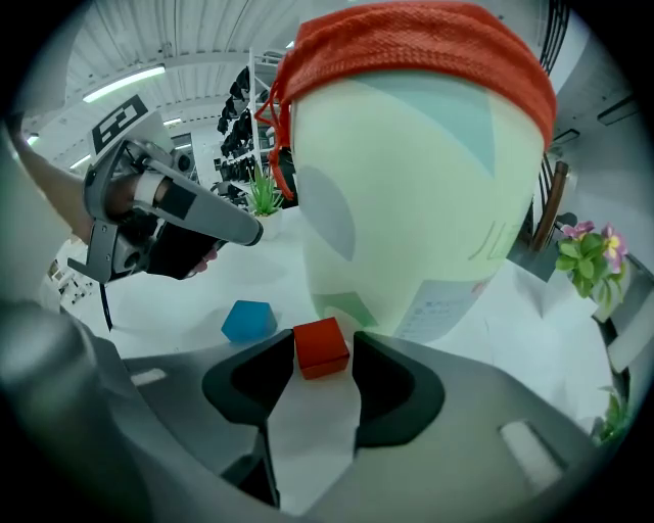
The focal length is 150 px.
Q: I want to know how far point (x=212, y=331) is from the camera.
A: Close to 0.121 m.
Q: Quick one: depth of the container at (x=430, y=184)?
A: Maybe 0.042 m.
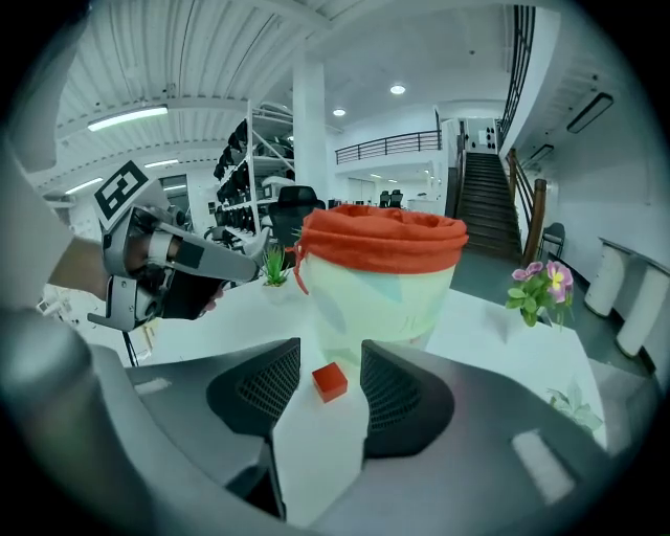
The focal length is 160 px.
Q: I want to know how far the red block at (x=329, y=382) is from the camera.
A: Close to 0.145 m.
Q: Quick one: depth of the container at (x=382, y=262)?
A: Maybe 0.105 m.
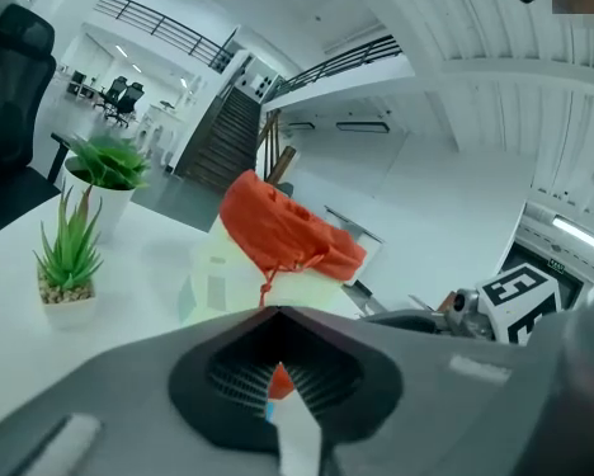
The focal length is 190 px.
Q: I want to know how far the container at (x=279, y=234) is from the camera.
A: Close to 0.152 m.
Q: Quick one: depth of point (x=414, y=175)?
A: Maybe 2.394 m.
